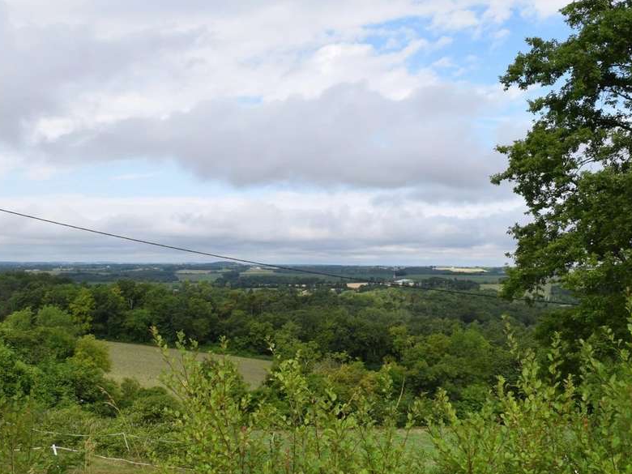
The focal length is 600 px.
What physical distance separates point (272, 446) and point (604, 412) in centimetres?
183

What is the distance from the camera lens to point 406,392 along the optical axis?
4310 mm

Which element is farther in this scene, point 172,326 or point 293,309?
point 293,309

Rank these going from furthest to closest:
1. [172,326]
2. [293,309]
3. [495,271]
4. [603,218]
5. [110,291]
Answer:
1. [110,291]
2. [293,309]
3. [172,326]
4. [495,271]
5. [603,218]

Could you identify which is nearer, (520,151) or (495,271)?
(520,151)

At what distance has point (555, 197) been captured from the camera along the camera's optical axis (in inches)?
544

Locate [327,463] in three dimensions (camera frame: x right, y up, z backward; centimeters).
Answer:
(6, -112, -289)

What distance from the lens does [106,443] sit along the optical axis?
1322cm

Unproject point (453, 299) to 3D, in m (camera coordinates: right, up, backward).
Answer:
(9.15, -4.27, -41.04)

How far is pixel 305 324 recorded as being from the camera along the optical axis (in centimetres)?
3201

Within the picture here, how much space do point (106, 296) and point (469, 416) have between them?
40757 millimetres

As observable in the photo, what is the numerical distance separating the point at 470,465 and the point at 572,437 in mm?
1084

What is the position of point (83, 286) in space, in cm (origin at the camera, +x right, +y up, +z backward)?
(-1762, -375, -4353)

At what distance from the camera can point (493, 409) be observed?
3813 mm

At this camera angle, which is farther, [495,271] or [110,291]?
[110,291]

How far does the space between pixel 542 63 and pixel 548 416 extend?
12.3m

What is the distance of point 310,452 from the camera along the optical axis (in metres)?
3.09

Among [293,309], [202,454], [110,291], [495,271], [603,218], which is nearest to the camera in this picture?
[202,454]

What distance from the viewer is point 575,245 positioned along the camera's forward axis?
40.9ft

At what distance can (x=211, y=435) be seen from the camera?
2.90 meters

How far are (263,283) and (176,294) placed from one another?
19.9 ft

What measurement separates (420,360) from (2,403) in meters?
26.1

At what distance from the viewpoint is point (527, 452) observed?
9.88 ft
